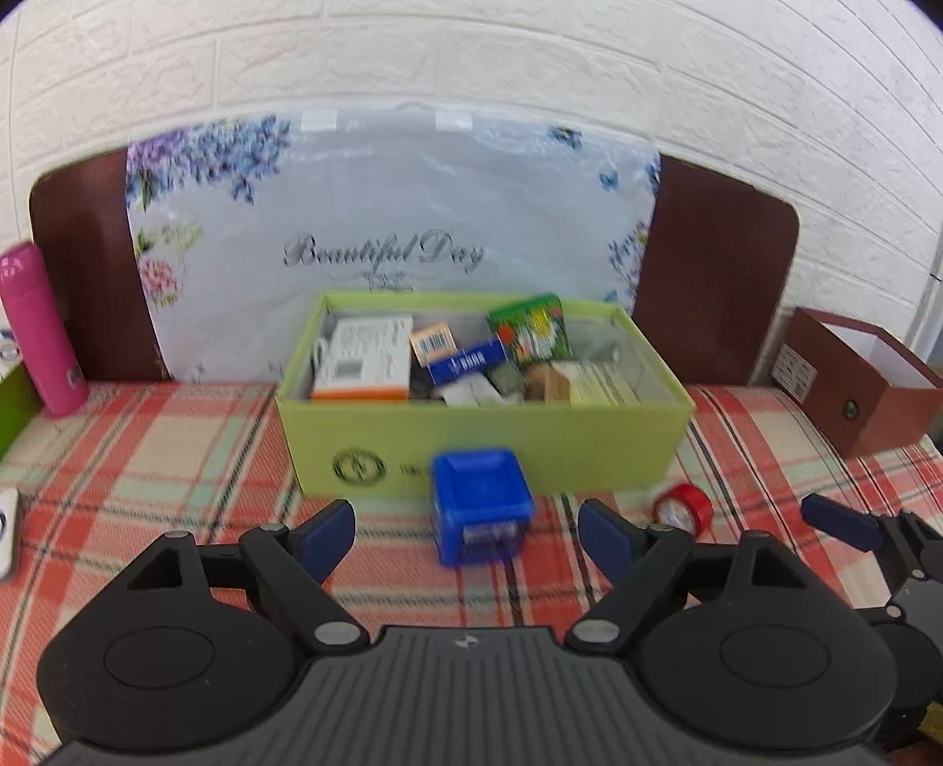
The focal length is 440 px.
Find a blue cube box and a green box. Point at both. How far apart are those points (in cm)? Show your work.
Blue cube box: at (481, 507), depth ≈ 24.2 cm
Green box: at (484, 448), depth ≈ 28.0 cm
Offset in the image plane ≈ 3.0 cm
Depth offset = 28.0 − 24.2 = 3.8 cm
Distance = √(offset in the image plane² + depth offset²) = √(3.0² + 3.8²) = 4.8 cm
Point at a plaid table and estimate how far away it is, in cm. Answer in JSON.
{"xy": [177, 460], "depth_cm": 31.0}
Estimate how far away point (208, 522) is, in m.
0.270
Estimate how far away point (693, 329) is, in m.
0.436
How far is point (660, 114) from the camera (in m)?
0.319
